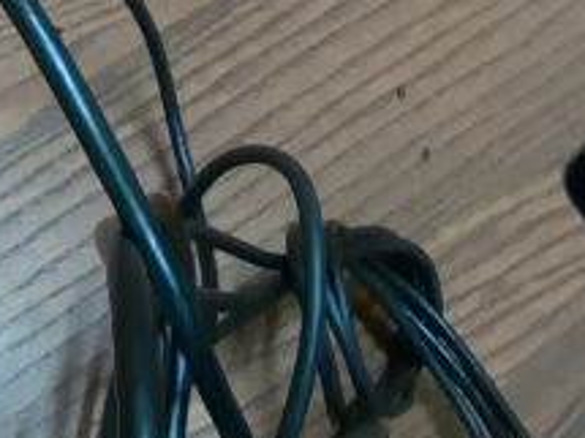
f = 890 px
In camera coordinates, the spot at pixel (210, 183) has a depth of 29.1 cm.
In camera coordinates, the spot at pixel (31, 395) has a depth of 24.4 cm.
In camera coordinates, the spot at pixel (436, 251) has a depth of 32.1 cm.
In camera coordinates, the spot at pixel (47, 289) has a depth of 25.8 cm.
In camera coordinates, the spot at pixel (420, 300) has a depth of 29.0 cm.
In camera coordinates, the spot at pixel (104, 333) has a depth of 26.0 cm.
